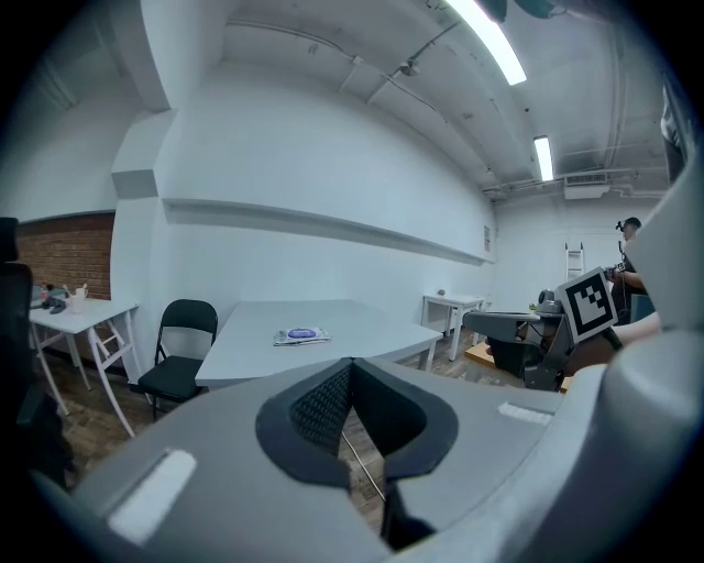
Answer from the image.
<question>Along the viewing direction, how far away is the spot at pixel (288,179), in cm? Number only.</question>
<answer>108.1</answer>
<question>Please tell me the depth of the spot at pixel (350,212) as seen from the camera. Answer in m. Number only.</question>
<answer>1.353</answer>
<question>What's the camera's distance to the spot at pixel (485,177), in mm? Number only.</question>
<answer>2429</answer>
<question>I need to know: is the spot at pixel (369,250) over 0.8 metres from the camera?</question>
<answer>yes</answer>
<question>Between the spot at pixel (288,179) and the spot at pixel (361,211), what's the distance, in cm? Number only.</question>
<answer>65.6</answer>
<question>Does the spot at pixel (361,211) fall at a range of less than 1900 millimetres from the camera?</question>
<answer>yes</answer>
